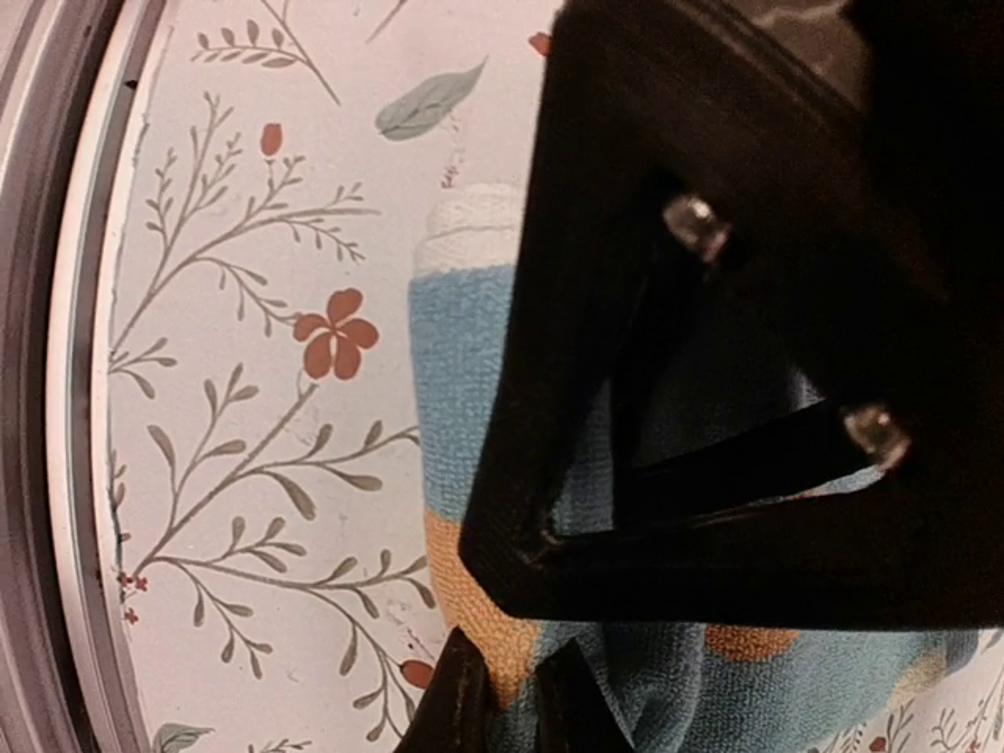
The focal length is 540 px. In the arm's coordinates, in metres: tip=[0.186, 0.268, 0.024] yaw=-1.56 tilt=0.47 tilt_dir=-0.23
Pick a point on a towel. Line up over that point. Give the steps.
Towel: at (687, 689)
Spot straight below the gripper: (500, 608)
Offset right in the picture ≈ 0.040 m
Offset up in the picture ≈ -0.019 m
Picture right, in the arm's axes = (cos(yaw), sin(yaw)) = (cos(-1.56), sin(-1.56)) = (0.011, -1.000)
Picture up, in the arm's axes = (-sin(yaw), cos(yaw)) = (1.000, 0.011)
Move = offset right × picture right + offset up × picture up = 0.040 × (0.011, -1.000) + (-0.019) × (1.000, 0.011) = (-0.019, -0.040) m
New position = tip + move = (0.186, 0.268) + (-0.019, -0.040) = (0.167, 0.228) m
Length of the move = √((-0.019)² + (-0.040)²) = 0.044 m
Lined up already (within 0.02 m)? 0.044 ≥ 0.02, so no
